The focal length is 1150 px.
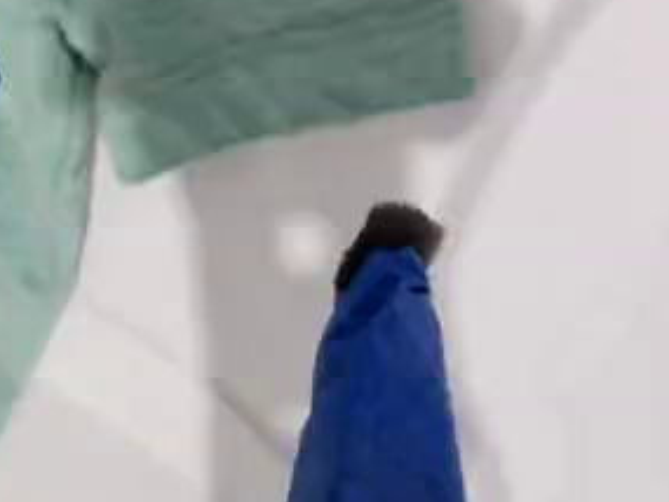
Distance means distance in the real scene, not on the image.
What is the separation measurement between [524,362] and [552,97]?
6.8 cm

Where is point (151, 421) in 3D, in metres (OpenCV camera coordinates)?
(-0.051, 0.048, 0.322)

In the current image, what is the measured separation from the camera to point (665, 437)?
0.283 meters

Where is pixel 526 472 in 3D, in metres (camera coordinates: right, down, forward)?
(0.050, 0.058, 0.297)

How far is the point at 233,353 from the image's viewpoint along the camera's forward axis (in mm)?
305

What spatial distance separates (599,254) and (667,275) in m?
0.016

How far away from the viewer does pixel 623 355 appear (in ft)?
0.908

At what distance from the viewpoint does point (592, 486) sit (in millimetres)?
294

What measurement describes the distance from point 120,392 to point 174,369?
0.062ft

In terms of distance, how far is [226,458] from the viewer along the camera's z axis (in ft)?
1.054

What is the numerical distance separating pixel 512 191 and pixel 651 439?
0.074m

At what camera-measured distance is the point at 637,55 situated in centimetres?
24.8

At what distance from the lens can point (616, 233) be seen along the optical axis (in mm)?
265

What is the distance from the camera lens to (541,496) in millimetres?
299

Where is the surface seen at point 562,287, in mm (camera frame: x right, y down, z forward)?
(54, 9, 273)

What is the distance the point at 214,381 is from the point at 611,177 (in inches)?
4.70

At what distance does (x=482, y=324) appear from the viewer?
0.282 meters
